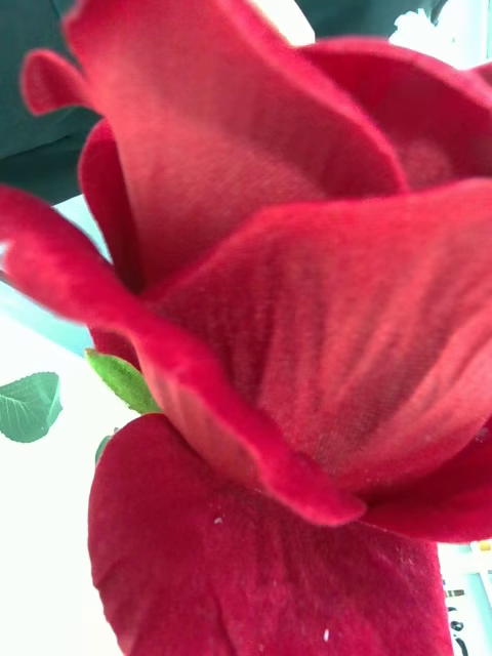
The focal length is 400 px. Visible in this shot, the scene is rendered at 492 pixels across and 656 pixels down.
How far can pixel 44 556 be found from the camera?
0.452 metres

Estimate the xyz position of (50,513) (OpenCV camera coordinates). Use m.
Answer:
(-0.230, 0.221, 0.474)

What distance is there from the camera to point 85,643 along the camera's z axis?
1.533ft

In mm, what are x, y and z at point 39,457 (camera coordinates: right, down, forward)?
(-247, 157, 483)

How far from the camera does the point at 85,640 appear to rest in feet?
1.537

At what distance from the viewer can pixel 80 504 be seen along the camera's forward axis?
51.9 cm

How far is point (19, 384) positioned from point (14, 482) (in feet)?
0.355

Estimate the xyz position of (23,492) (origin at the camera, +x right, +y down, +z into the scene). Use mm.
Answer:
(-249, 186, 450)

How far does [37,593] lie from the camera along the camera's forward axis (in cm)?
43.1

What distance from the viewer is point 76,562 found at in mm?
488

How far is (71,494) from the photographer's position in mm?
510

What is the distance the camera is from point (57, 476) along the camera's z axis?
50.0 centimetres

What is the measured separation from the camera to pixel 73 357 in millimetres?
584
